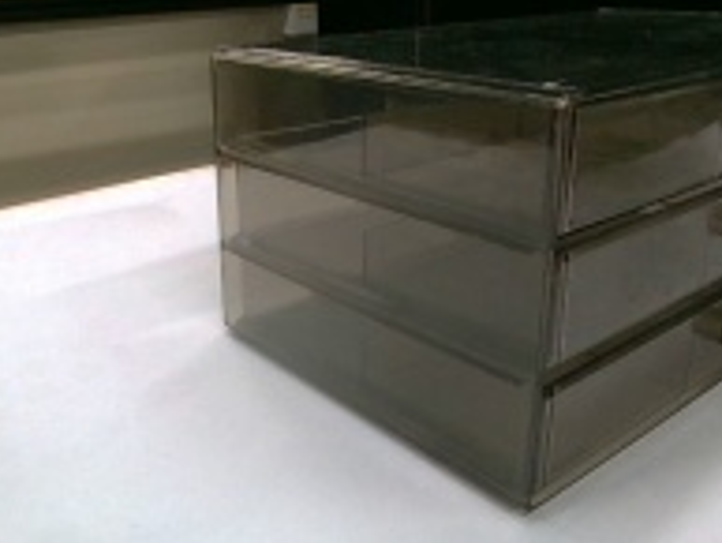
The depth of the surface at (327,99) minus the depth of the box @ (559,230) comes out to four centimetres.
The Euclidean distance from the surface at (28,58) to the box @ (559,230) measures one hundred thirteen centimetres.
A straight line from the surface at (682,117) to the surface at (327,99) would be nine centimetres long.
